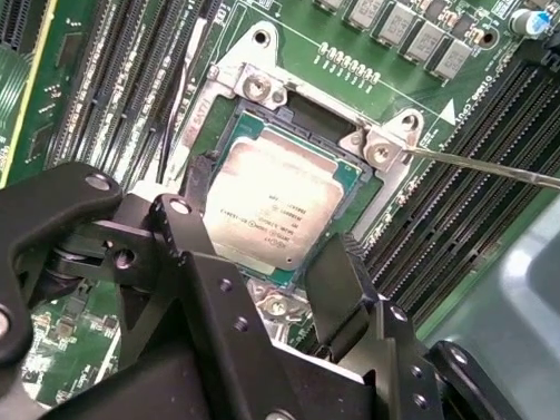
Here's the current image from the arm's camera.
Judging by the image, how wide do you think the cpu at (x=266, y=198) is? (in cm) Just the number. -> 4.3
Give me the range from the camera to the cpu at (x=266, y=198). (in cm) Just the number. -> 15.2
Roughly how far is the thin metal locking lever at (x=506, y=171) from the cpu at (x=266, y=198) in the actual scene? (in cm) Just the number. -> 7.2
